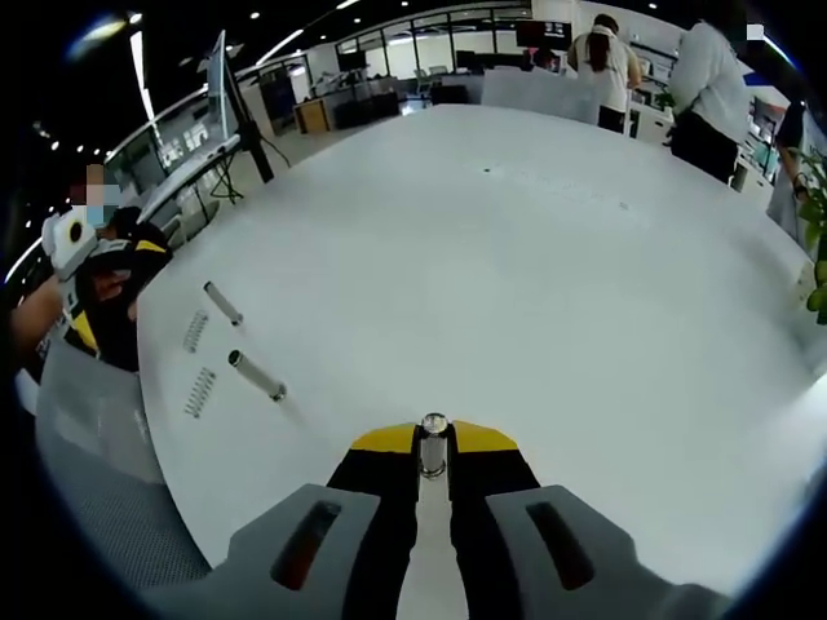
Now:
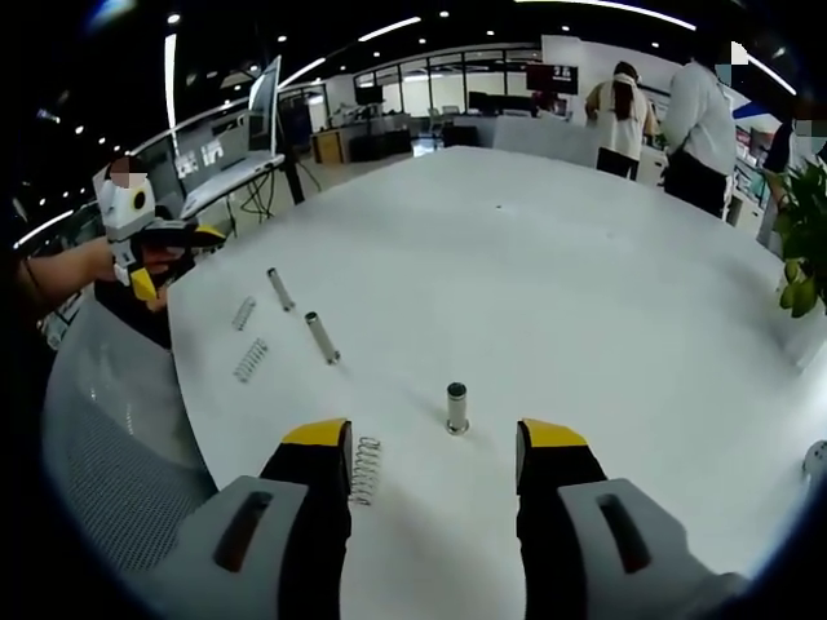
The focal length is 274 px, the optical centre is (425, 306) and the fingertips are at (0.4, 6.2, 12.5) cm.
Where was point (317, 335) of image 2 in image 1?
[249, 373]
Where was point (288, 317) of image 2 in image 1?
[237, 333]
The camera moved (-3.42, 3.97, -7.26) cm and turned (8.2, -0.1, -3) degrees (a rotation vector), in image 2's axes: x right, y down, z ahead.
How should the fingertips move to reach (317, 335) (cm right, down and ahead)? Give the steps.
In image 1: (249, 373)
Lens distortion: too large to triangulate
Estimated depth ~ 22.6 cm
Right of the camera ~ -9.5 cm
Down from the camera ~ 2.6 cm
From the fingertips = (right, down, depth) - fingertips = (-9.5, 2.6, 22.6) - (0.4, 6.2, 12.5) = (-9.9, -3.6, 10.1) cm
Would the fingertips close on that exact spot? no
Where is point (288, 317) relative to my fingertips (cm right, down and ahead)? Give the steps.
In image 1: (237, 333)
Lens distortion: too large to triangulate
Estimated depth ~ 30.9 cm
Right of the camera ~ -16.9 cm
Down from the camera ~ 1.4 cm
From the fingertips = (right, down, depth) - fingertips = (-16.9, 1.4, 30.9) - (0.4, 6.2, 12.5) = (-17.3, -4.8, 18.4) cm
Would the fingertips close on that exact spot? no
